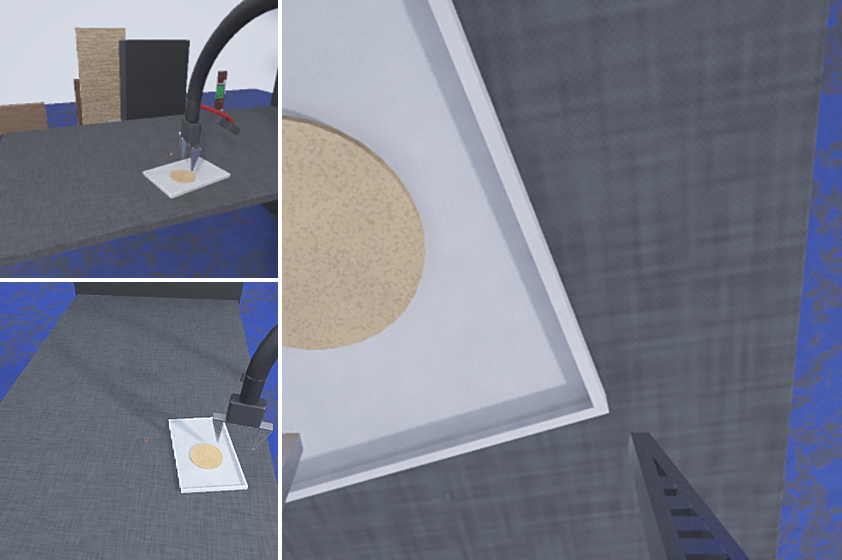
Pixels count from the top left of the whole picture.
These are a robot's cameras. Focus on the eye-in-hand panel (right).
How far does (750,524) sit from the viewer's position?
30.3cm

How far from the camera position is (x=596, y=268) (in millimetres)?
223

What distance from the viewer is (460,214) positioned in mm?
205

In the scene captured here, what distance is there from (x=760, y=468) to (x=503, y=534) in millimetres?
124

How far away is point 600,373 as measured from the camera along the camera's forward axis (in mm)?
249

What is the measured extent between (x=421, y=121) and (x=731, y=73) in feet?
0.31

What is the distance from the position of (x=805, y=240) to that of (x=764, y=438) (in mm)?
96

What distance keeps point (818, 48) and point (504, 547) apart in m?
0.25

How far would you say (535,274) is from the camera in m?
0.22

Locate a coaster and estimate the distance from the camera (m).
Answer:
(292,232), 0.199 m

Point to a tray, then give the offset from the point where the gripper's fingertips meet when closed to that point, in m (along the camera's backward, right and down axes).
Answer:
(357, 80), offset (-0.031, -0.038, -0.099)

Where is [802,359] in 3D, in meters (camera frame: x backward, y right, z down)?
(-1.277, 0.480, 0.160)

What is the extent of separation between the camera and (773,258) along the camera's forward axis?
0.23m

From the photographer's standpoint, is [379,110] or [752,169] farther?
[752,169]

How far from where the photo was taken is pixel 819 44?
189 millimetres

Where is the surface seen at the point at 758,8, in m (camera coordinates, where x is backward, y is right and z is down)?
(-0.183, 0.056, -0.078)

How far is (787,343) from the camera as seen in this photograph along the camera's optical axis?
24.7 centimetres
